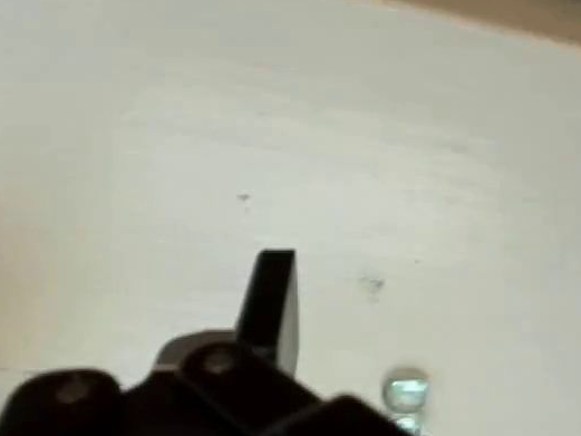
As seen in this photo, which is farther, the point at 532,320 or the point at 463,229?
the point at 532,320

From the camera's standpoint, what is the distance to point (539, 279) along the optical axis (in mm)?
314

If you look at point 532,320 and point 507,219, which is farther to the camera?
point 532,320

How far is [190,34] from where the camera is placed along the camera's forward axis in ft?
0.85

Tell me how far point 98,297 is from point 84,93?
0.277 feet

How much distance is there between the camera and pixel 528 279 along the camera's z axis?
31.4cm

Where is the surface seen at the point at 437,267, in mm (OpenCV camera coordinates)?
(56, 19, 310)

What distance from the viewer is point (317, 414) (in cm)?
9.7

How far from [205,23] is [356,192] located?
0.262 ft

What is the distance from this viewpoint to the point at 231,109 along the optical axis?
0.27 meters

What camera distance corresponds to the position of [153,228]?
300mm

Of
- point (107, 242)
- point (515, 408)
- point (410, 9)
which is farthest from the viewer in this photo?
point (515, 408)

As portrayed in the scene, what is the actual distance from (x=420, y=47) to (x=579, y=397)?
0.594ft

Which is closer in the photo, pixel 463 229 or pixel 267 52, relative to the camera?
pixel 267 52

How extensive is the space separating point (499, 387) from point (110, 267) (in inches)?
6.59

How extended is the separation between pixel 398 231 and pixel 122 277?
10.4 centimetres

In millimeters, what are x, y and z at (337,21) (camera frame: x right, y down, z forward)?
(15, -62, 256)

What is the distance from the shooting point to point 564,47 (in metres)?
0.26

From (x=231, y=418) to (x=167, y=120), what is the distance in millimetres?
183

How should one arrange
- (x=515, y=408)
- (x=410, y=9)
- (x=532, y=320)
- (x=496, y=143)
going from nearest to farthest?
(x=410, y=9) → (x=496, y=143) → (x=532, y=320) → (x=515, y=408)

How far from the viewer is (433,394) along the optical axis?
1.141ft

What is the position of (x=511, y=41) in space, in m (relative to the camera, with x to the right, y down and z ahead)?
(0.072, -0.058, 0.259)

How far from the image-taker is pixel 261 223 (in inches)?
11.75
